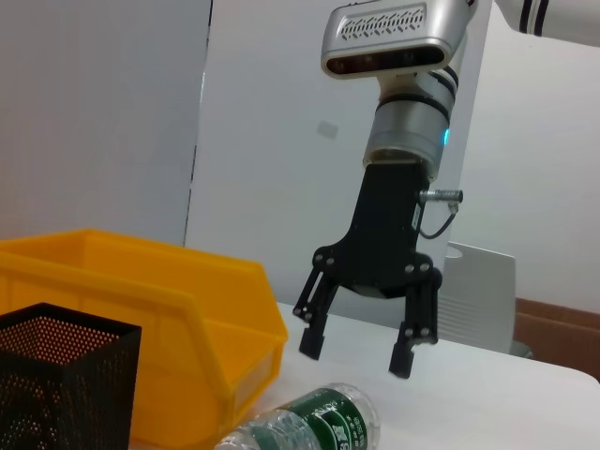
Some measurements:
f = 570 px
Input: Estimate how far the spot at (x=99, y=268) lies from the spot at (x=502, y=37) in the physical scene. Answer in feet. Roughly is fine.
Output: 7 ft
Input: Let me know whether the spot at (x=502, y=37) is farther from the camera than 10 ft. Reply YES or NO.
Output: NO
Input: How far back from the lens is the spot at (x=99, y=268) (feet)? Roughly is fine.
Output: 2 ft
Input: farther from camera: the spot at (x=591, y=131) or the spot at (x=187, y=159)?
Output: The spot at (x=591, y=131)
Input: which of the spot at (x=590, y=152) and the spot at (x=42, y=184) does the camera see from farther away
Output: The spot at (x=590, y=152)
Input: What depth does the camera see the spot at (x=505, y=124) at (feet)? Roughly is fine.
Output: 8 ft
